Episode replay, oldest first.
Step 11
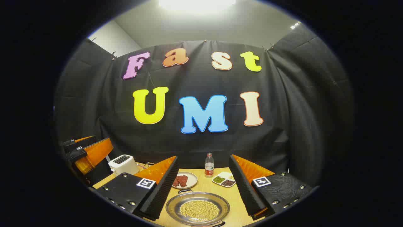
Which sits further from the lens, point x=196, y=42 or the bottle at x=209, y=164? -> I'd go with point x=196, y=42.
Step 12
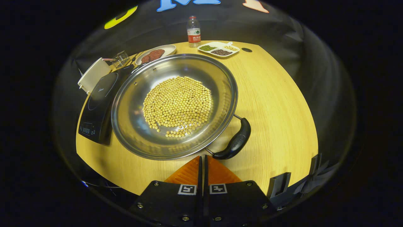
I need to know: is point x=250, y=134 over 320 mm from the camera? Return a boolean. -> False
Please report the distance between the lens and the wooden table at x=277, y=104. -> The wooden table at x=277, y=104 sits about 227 mm away.
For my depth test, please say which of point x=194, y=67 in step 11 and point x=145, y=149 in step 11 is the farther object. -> Point x=194, y=67 in step 11 is farther.
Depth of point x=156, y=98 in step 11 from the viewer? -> Close to 730 mm.
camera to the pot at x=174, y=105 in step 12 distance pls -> That's 224 mm.
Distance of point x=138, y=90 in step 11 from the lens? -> Approximately 716 mm.
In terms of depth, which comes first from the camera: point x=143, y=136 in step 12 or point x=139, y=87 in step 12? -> Point x=143, y=136 in step 12 is nearer the lens.
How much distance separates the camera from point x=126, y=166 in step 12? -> Its depth is about 171 mm.
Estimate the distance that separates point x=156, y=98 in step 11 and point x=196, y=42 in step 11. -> That's roughly 903 mm.
